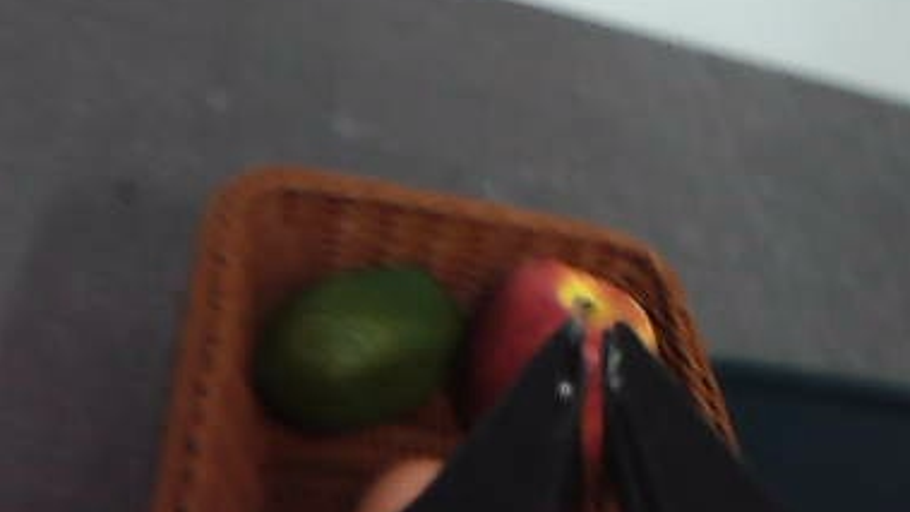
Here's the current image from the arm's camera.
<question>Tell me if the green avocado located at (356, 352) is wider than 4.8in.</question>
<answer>No</answer>
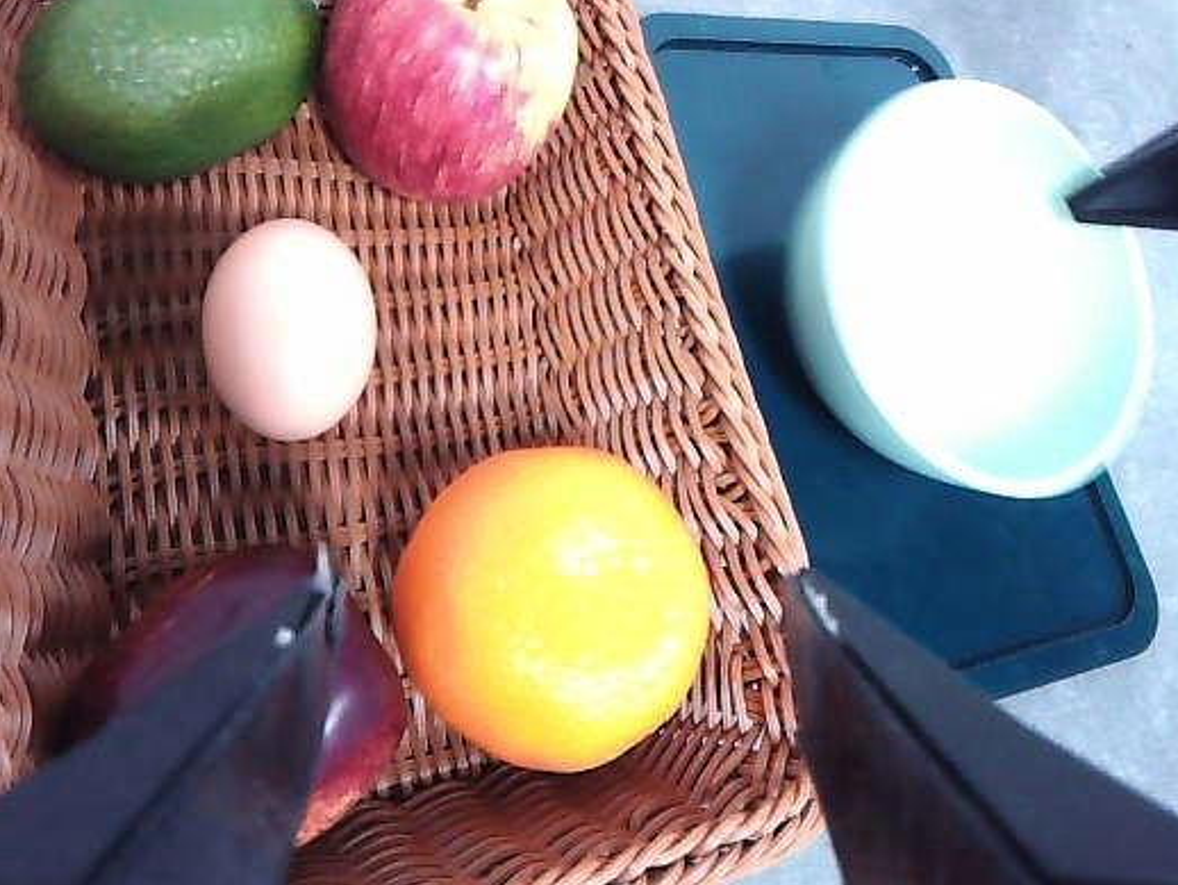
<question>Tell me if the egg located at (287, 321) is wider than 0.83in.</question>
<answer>Yes</answer>
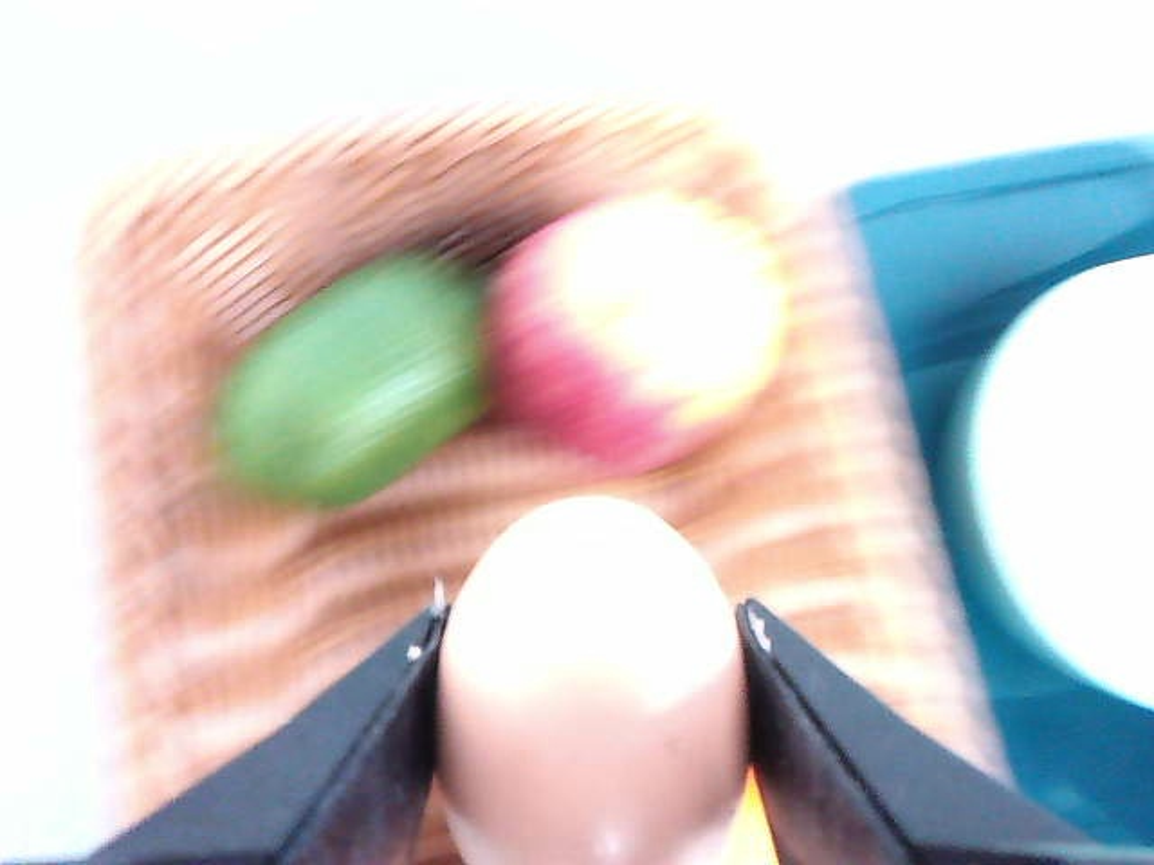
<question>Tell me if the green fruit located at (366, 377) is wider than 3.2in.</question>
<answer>No</answer>
